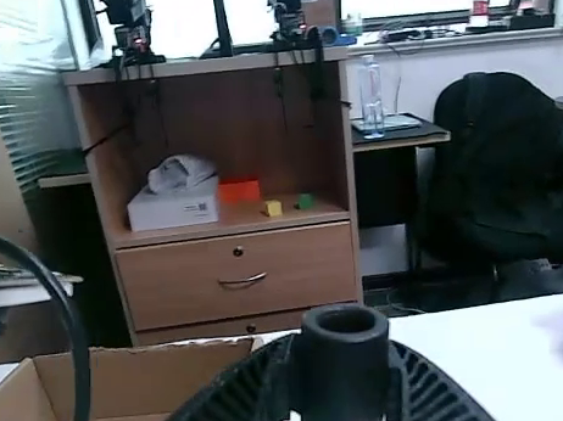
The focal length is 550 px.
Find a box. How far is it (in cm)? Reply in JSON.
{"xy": [191, 207], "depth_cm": 100.7}
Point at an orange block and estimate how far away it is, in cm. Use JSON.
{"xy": [234, 191], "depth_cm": 111.1}
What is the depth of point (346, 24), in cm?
160.5
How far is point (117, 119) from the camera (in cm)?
100.6
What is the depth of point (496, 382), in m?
0.341
